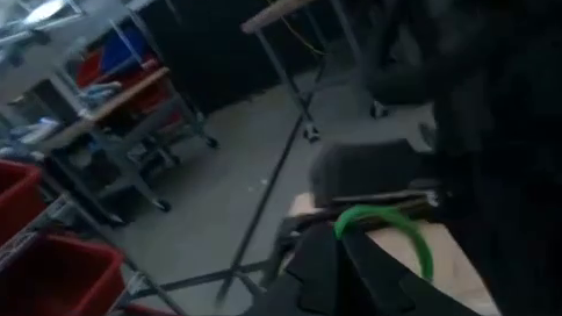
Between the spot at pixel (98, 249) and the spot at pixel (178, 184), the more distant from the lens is the spot at pixel (178, 184).
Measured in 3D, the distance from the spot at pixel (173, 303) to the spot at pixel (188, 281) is 3.2 feet.
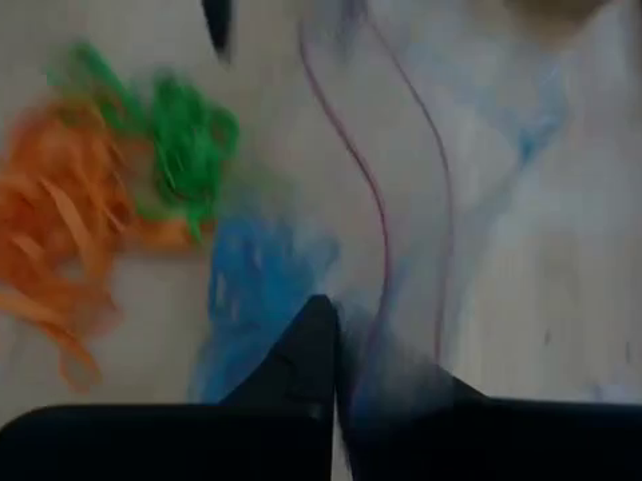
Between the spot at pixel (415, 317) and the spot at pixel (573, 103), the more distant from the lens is the spot at pixel (573, 103).
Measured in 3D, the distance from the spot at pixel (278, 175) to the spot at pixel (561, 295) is 0.7 feet.
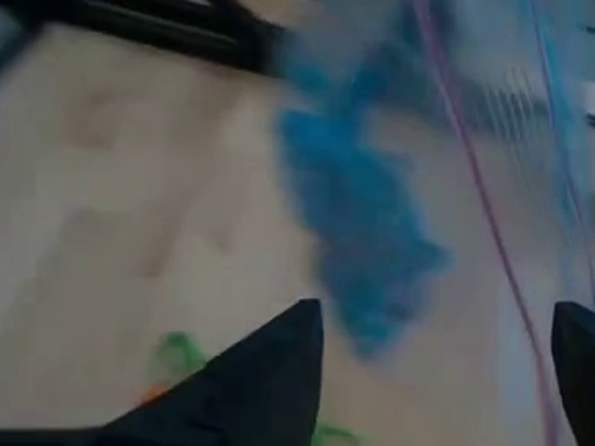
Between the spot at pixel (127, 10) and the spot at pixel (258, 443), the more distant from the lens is the spot at pixel (127, 10).
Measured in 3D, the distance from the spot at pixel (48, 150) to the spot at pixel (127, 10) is 0.7 feet.
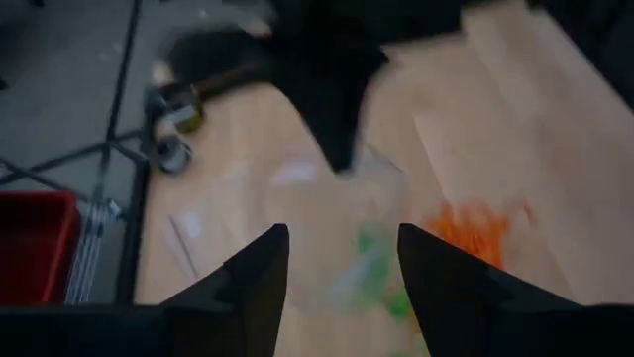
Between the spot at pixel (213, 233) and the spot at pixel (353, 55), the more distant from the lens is the spot at pixel (213, 233).
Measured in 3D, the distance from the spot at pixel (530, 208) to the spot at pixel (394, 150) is 0.6 feet.
